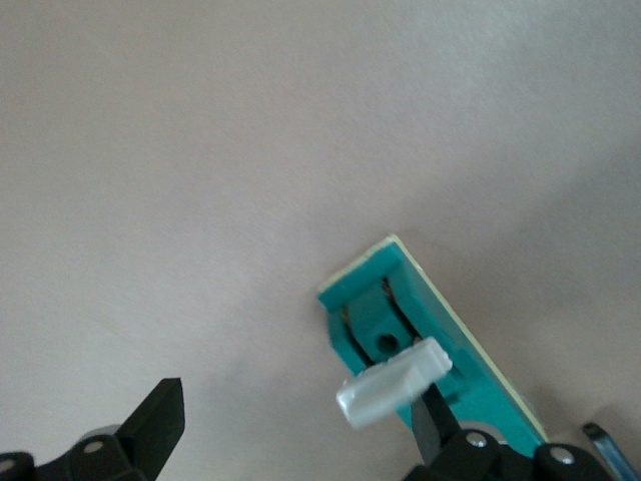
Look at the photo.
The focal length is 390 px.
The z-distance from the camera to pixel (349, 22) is 7.0 inches.
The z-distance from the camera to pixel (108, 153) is 8.6 inches.
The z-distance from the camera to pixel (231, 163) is 8.0 inches.
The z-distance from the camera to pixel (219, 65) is 7.7 inches.
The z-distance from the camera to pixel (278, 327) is 8.3 inches.
